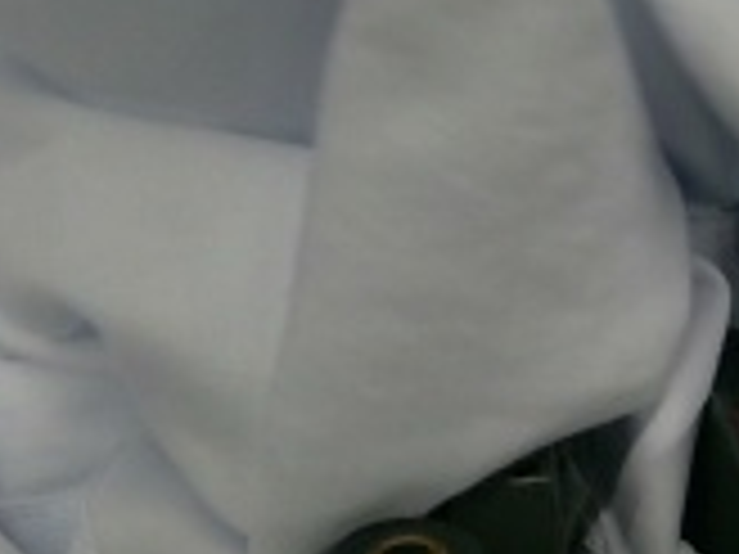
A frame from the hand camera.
The spot at pixel (29, 186) has a depth from the camera of 10.2 centimeters.
The depth at the spot at pixel (65, 200) is 10.1 centimeters.
The depth of the spot at pixel (421, 353) is 8.1 centimeters.
The spot at pixel (119, 263) has a depth from the camera of 9.9 centimeters.
From where the picture was taken, the spot at pixel (187, 245) is about 9.7 centimeters away.
The spot at pixel (155, 114) appears at a camera distance of 10.2 centimeters.
Seen from the camera, the spot at pixel (150, 331) lies at a depth of 9.8 centimeters.
The spot at pixel (421, 353) and the spot at pixel (119, 263) are 3.4 centimeters apart.
